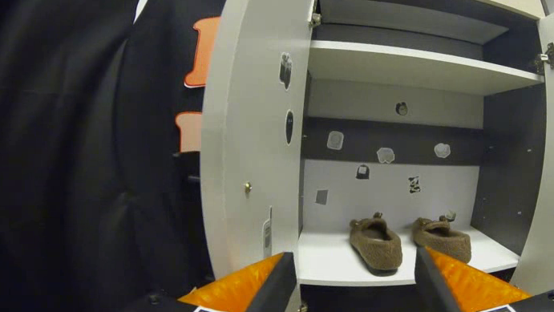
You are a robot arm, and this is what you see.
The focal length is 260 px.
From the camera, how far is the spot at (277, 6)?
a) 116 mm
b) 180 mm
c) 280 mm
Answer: b
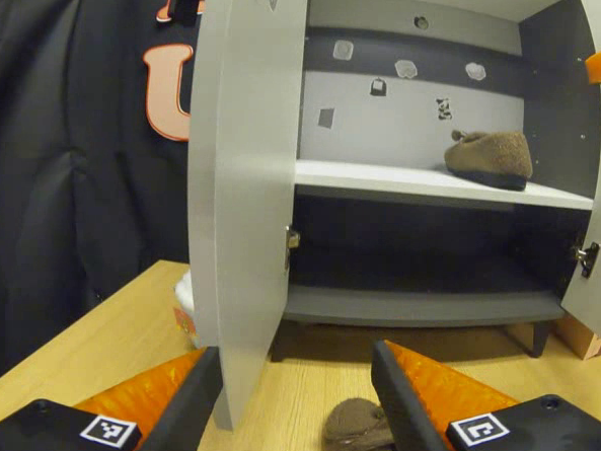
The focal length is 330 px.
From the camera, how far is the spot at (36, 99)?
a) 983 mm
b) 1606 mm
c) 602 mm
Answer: c
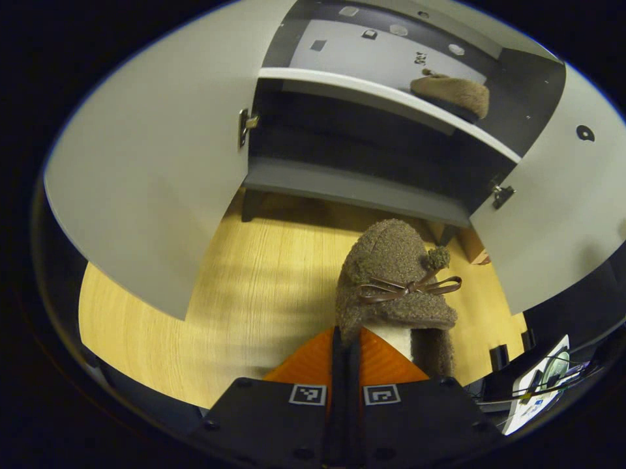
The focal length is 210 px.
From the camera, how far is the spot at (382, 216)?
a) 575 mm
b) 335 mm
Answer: a
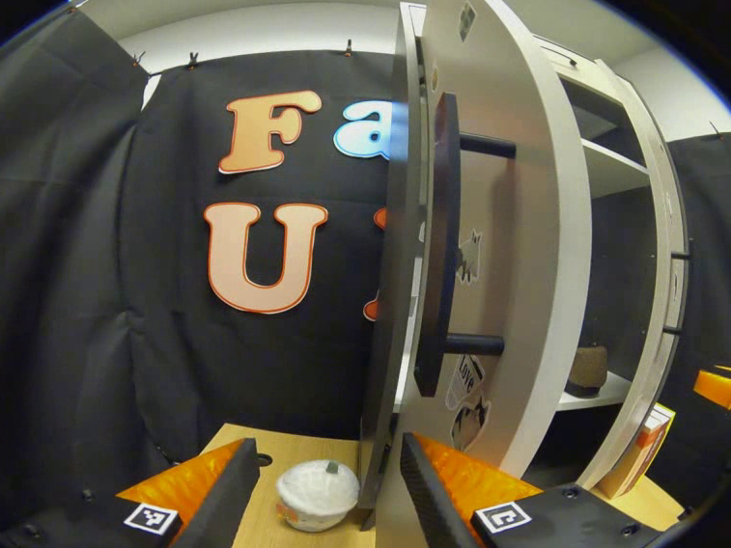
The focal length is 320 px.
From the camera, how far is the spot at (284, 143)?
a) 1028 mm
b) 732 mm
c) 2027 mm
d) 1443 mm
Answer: b
